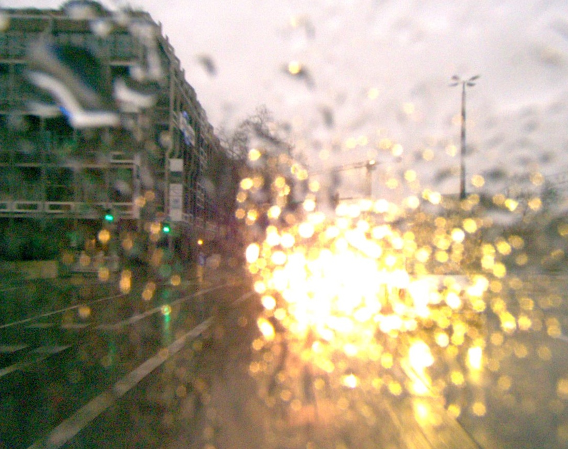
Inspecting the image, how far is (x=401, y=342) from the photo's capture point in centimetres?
1114

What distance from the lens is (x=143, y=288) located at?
1841 cm

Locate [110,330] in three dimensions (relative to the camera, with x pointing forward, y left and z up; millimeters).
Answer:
(9899, 3681, -2244)

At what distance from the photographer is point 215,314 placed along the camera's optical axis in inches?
466

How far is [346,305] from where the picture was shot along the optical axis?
13619 mm

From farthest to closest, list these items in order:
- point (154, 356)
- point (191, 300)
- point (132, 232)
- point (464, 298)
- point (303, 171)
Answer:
1. point (303, 171)
2. point (132, 232)
3. point (191, 300)
4. point (464, 298)
5. point (154, 356)

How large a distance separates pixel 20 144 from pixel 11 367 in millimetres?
37261

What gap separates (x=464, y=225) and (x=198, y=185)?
1201 inches

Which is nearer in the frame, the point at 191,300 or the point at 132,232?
the point at 191,300

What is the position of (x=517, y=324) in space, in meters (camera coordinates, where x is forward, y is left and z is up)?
(10.29, -5.18, -2.22)

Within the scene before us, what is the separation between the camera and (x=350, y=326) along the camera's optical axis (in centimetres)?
1005

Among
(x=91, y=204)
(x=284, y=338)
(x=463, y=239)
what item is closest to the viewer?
(x=284, y=338)

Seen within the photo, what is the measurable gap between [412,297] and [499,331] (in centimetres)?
222

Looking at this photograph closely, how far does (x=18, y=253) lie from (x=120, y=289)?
3265 cm

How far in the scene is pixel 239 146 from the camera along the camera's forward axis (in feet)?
152

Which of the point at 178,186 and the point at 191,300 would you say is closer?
the point at 191,300

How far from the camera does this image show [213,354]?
7.43 m

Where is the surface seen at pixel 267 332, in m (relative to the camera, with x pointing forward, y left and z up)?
(9.38, 0.33, -2.19)

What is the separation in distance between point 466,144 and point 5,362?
113ft

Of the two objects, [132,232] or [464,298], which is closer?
[464,298]

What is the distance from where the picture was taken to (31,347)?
817 centimetres

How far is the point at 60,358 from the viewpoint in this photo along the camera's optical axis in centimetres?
739

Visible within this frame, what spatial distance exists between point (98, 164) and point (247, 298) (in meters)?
28.0
